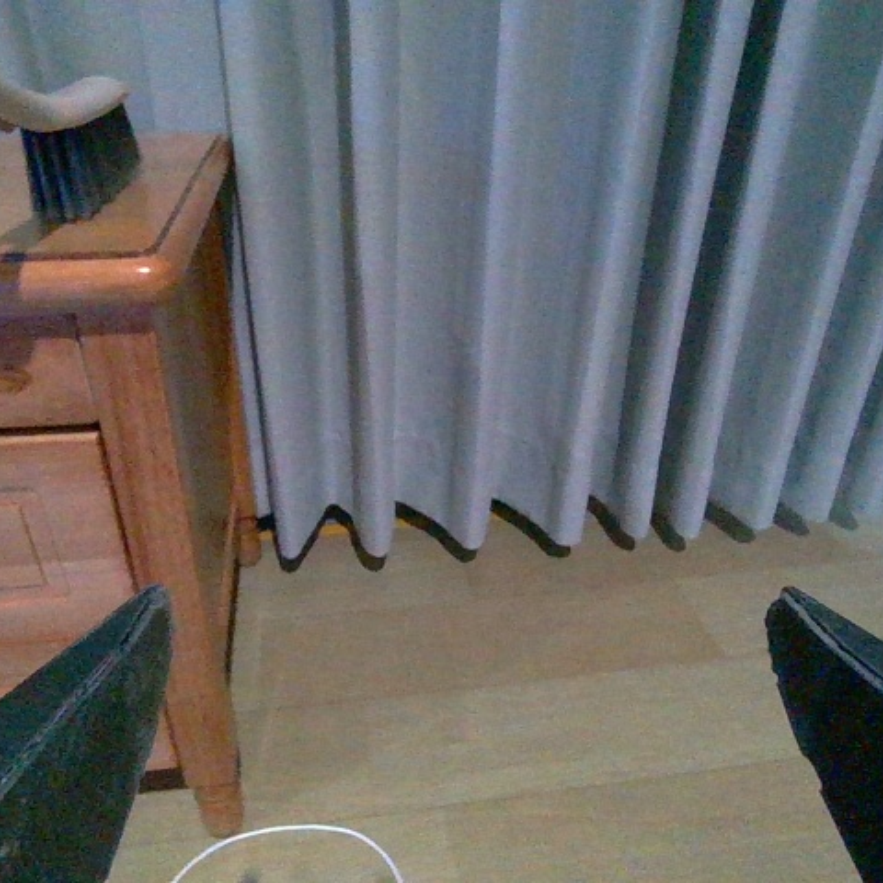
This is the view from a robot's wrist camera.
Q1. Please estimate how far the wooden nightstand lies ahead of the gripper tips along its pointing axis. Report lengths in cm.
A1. 29.4

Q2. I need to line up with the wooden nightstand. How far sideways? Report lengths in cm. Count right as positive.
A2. -22.6

